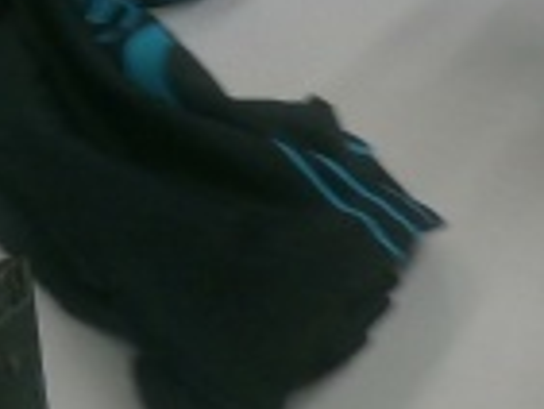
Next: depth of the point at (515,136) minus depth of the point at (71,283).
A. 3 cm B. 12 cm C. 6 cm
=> C
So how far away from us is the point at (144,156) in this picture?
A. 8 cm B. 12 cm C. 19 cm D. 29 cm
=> D
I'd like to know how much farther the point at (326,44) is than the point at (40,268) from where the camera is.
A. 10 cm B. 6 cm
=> A
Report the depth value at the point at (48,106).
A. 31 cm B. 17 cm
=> A
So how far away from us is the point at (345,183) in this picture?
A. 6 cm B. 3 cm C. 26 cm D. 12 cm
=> C
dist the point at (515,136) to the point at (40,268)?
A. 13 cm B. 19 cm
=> B
